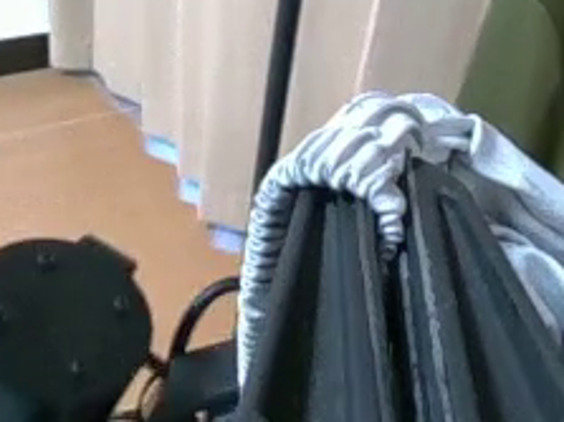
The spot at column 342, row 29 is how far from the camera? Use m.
Approx. 0.928 m.
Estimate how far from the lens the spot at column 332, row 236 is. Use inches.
Approx. 4.6 in.
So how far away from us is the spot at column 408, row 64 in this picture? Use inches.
Approx. 33.3 in.
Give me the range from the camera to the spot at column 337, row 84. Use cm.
Approx. 97.8 cm.
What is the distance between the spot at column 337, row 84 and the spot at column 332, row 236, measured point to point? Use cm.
Approx. 87.7 cm.
